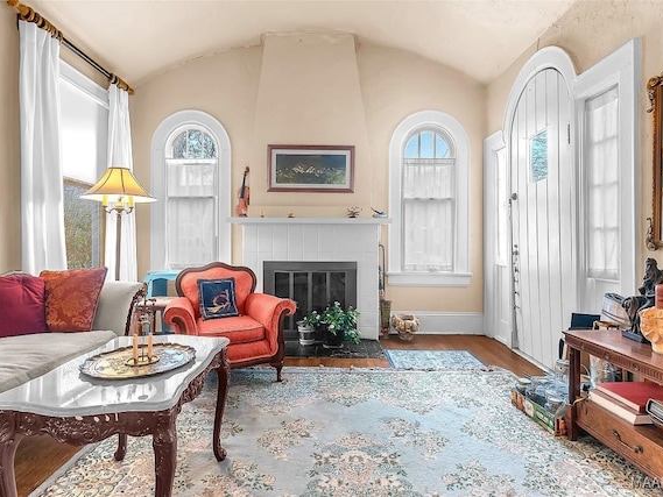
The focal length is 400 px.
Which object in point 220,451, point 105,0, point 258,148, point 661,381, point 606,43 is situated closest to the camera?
point 661,381

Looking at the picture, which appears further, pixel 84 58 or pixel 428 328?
pixel 428 328

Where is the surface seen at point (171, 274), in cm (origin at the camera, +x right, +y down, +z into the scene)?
(-179, 29, 444)

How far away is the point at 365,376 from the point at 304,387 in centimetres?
54

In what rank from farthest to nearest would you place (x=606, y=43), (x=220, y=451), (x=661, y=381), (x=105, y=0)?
1. (x=105, y=0)
2. (x=606, y=43)
3. (x=220, y=451)
4. (x=661, y=381)

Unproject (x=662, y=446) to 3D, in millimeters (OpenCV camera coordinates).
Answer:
(1441, 863, 1717)

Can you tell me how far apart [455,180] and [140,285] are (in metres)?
3.69

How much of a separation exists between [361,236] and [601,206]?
91.2 inches

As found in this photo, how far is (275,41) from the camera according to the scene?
456cm

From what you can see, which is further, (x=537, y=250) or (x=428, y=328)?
(x=428, y=328)

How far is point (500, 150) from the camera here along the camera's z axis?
4488mm

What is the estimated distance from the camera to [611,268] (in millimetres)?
2757

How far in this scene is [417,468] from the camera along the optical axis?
1.94 m

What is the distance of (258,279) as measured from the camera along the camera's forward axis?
4476 mm

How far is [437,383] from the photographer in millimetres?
3102

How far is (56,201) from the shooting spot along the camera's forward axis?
10.7 feet

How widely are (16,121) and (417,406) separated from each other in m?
3.62

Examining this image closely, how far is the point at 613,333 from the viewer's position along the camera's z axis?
87.7 inches

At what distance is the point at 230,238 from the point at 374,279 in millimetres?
1817

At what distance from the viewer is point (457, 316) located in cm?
483

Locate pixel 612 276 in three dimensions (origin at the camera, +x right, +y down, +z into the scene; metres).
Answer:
(1.96, 0.19, 2.75)

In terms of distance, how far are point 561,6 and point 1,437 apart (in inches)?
172

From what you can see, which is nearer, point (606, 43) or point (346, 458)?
point (346, 458)
